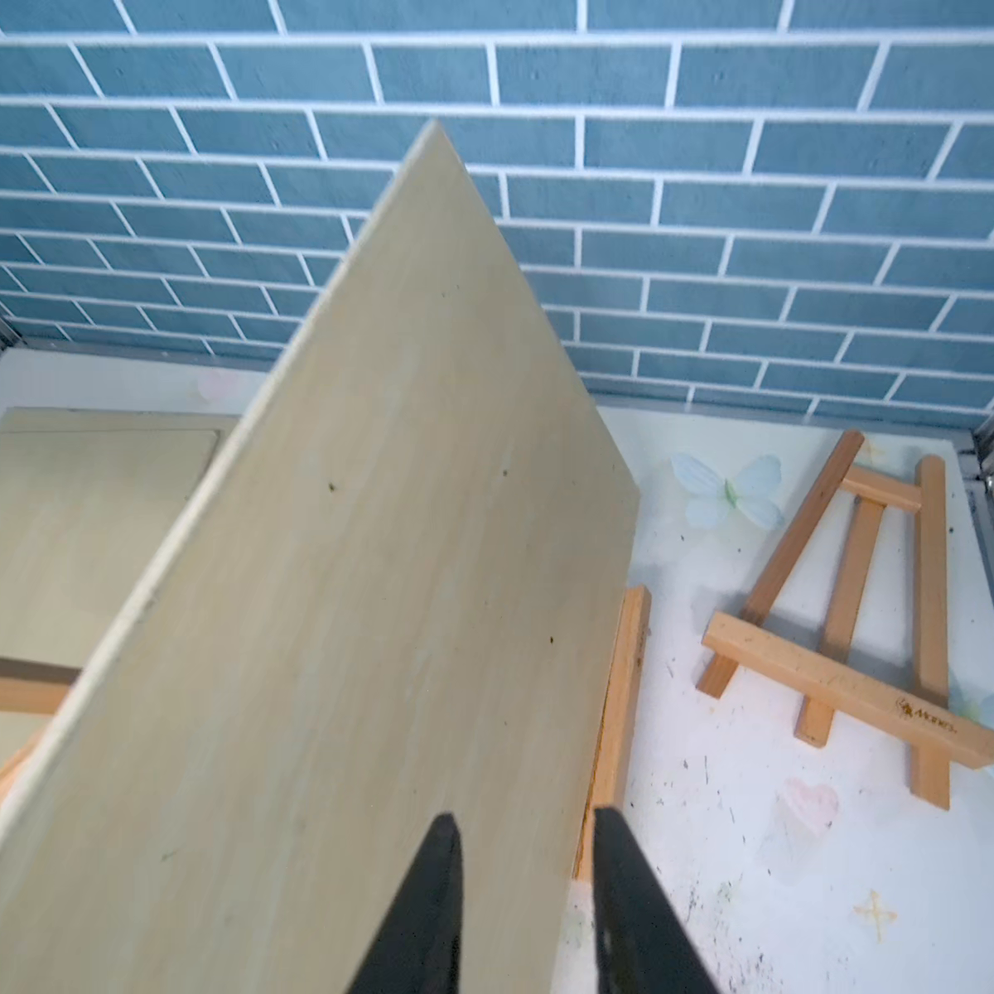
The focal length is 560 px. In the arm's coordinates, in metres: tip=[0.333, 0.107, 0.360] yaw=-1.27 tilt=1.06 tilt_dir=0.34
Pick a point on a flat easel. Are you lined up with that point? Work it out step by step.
Flat easel: at (853, 679)
Where the gripper would land, going straight down: (545, 895)
Gap right in the picture ≈ 0.225 m
Gap up in the picture ≈ 0.124 m
Picture right, in the arm's axes = (cos(yaw), sin(yaw)) = (cos(-1.27), sin(-1.27)) = (0.296, -0.955)
Picture up, in the arm's axes = (-sin(yaw), cos(yaw)) = (0.955, 0.296)
Move = gap right × picture right + gap up × picture up = 0.225 × (0.296, -0.955) + 0.124 × (0.955, 0.296) = (0.185, -0.178) m
New position = tip + move = (0.333, 0.107) + (0.185, -0.178) = (0.518, -0.071) m
Length of the move = √(0.185² + (-0.178)²) = 0.257 m
Lined up (within 0.02 m)? 0.257 ≥ 0.02, so no
